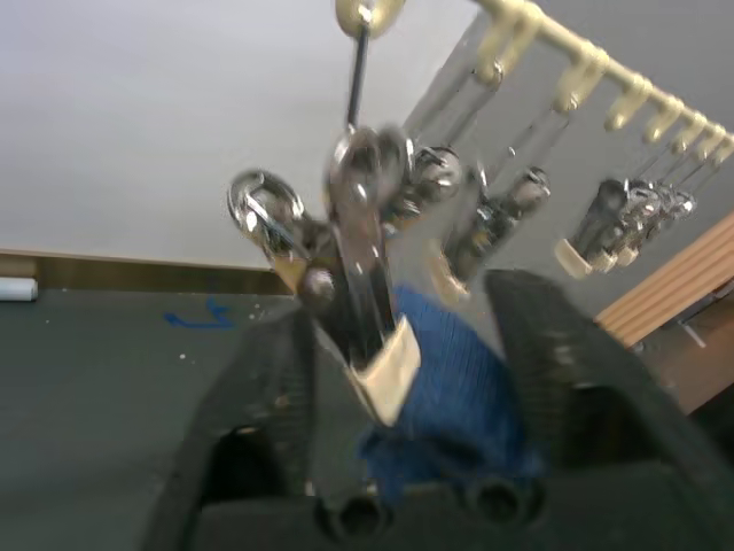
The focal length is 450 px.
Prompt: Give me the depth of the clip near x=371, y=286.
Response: 3.9 in

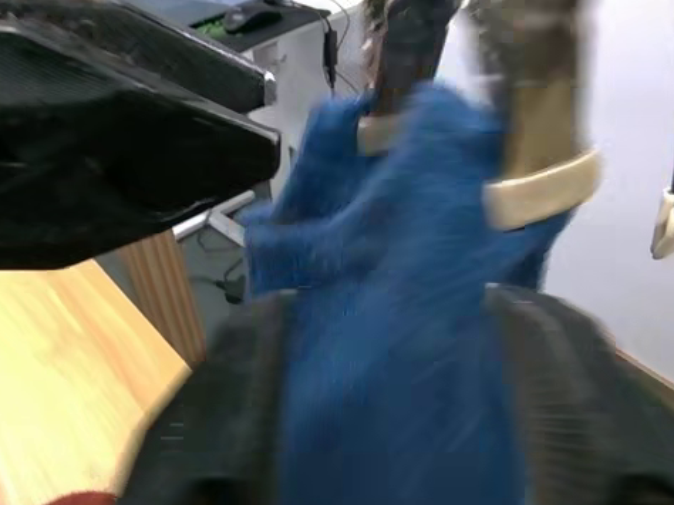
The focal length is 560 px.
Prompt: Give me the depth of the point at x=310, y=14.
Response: 39.2 in

